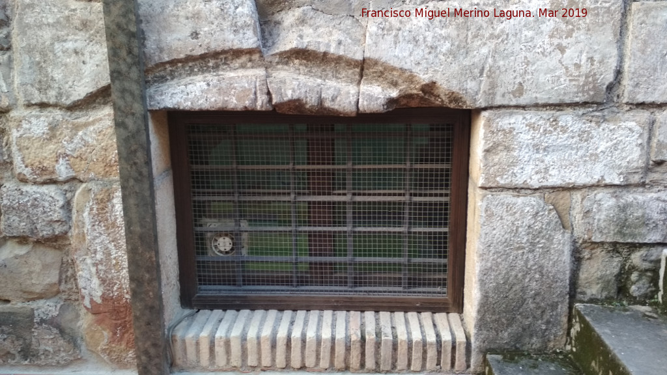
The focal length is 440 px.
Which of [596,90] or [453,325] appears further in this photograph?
[453,325]

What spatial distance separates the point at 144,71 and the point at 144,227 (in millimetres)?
592

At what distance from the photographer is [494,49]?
156 centimetres

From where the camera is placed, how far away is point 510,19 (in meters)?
1.54

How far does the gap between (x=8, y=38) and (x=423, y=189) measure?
1733 millimetres

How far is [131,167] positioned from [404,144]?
109 centimetres

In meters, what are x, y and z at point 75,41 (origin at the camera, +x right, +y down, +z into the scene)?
(-0.95, -0.54, 1.63)

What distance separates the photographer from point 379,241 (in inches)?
78.3

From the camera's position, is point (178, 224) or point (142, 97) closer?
point (142, 97)

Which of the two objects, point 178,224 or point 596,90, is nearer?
point 596,90

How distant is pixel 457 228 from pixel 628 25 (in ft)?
3.19

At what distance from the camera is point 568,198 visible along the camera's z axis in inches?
65.6

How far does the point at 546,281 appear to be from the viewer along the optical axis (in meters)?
1.71

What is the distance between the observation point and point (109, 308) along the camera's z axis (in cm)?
182

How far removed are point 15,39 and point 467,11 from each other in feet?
5.48

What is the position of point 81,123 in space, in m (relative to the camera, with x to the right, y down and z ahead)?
(-0.97, -0.25, 1.70)

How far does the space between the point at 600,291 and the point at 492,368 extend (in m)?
0.53

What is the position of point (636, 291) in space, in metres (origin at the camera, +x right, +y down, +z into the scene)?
(1.20, 0.41, 1.74)

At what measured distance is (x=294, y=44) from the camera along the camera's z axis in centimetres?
160

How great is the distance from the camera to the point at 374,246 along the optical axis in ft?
6.56

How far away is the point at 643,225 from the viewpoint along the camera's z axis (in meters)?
1.66
